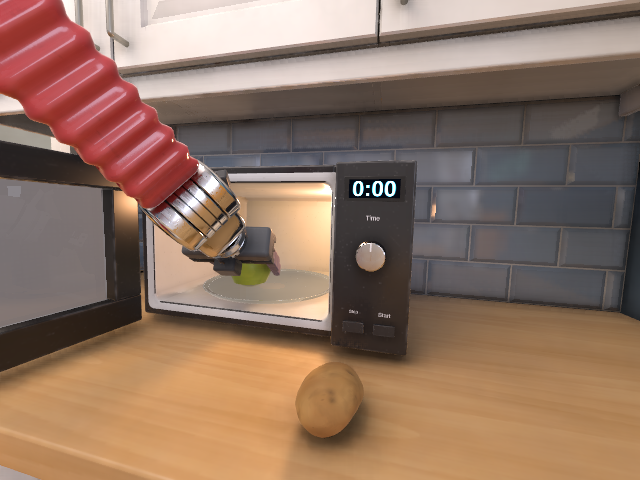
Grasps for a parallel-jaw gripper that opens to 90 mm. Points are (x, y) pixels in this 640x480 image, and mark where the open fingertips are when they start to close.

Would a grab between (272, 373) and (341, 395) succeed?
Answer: No

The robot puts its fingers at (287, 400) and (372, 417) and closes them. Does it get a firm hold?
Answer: Yes

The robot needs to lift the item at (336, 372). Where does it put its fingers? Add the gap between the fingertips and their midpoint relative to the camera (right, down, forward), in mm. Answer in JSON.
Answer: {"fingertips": [[293, 395], [371, 412]], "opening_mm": 81, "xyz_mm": [11, 164, 273]}

